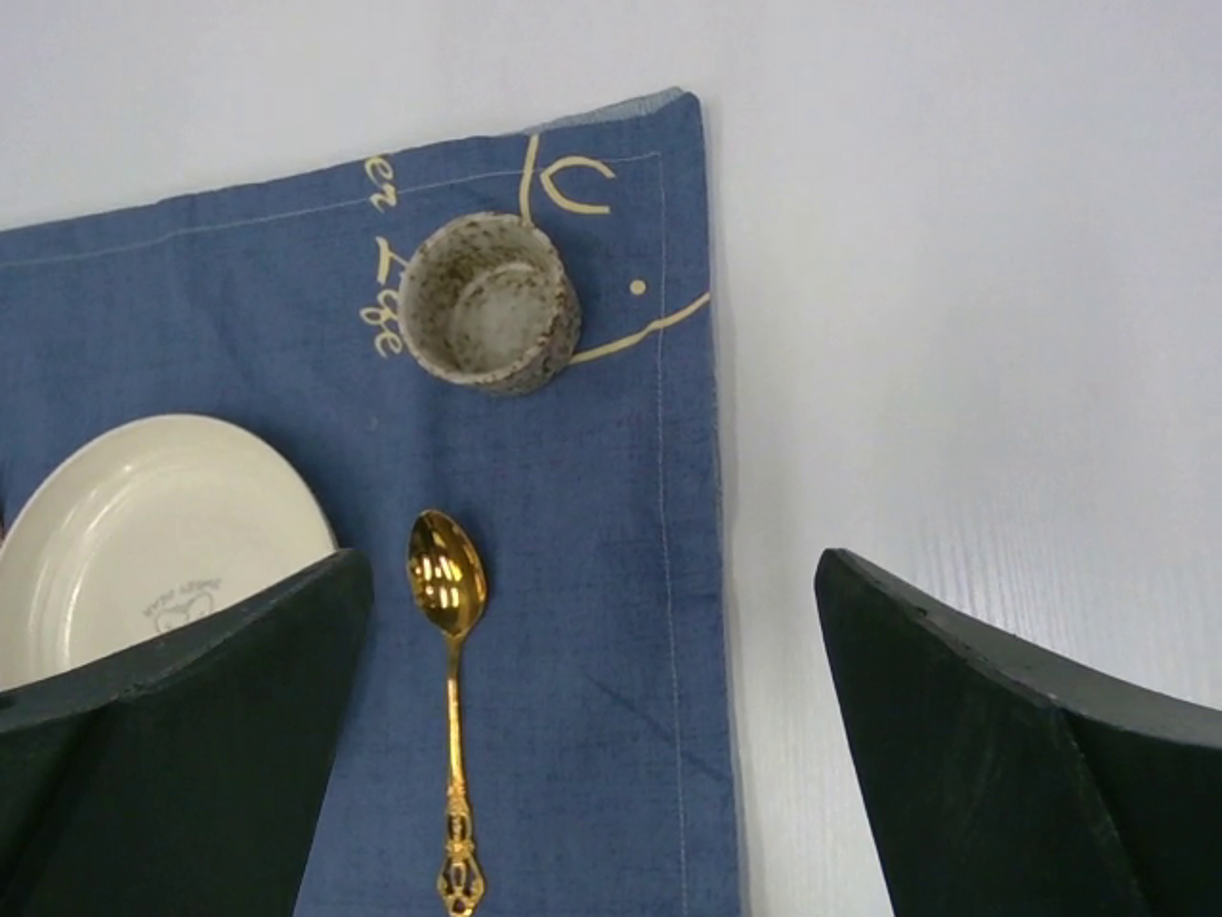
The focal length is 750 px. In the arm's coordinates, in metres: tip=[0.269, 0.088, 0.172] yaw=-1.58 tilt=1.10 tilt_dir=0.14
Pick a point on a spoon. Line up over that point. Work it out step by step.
Spoon: pixel (449, 669)
Where the gripper would land: (701, 593)
Gap right in the picture ~ -0.106 m
Gap up in the picture ~ -0.031 m
Picture right, in the arm's axes = (cos(yaw), sin(yaw)) = (cos(-1.58), sin(-1.58)) = (-0.009, -1.000)
Picture up, in the arm's axes = (-sin(yaw), cos(yaw)) = (1.000, -0.009)
Move = gap right * picture right + gap up * picture up = -0.106 * (-0.009, -1.000) + (-0.031) * (1.000, -0.009) = (-0.030, 0.106) m
New position = tip + move = (0.269, 0.088) + (-0.030, 0.106) = (0.239, 0.194) m
Distance to move = sqrt((-0.030)**2 + 0.106**2) = 0.110 m
Already lined up (within 0.02 m)? 0.110 >= 0.02, so no
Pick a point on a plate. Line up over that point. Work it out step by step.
Plate: pixel (134, 537)
Where the gripper would land: (701, 593)
Gap right in the picture ~ -0.272 m
Gap up in the picture ~ 0.026 m
Picture right, in the arm's axes = (cos(yaw), sin(yaw)) = (cos(-1.58), sin(-1.58)) = (-0.009, -1.000)
Picture up, in the arm's axes = (-sin(yaw), cos(yaw)) = (1.000, -0.009)
Move = gap right * picture right + gap up * picture up = -0.272 * (-0.009, -1.000) + 0.026 * (1.000, -0.009) = (0.028, 0.272) m
New position = tip + move = (0.269, 0.088) + (0.028, 0.272) = (0.297, 0.360) m
Distance to move = sqrt(0.028**2 + 0.272**2) = 0.273 m
Already lined up (within 0.02 m)? 0.273 >= 0.02, so no
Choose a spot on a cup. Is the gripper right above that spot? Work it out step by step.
Cup: pixel (493, 304)
Where the gripper would land: (701, 593)
Gap right in the picture ~ -0.090 m
Gap up in the picture ~ 0.127 m
Picture right, in the arm's axes = (cos(yaw), sin(yaw)) = (cos(-1.58), sin(-1.58)) = (-0.009, -1.000)
Picture up, in the arm's axes = (-sin(yaw), cos(yaw)) = (1.000, -0.009)
Move = gap right * picture right + gap up * picture up = -0.090 * (-0.009, -1.000) + 0.127 * (1.000, -0.009) = (0.128, 0.089) m
New position = tip + move = (0.269, 0.088) + (0.128, 0.089) = (0.397, 0.177) m
Distance to move = sqrt(0.128**2 + 0.089**2) = 0.156 m
Lined up (within 0.02 m)? 0.156 >= 0.02, so no
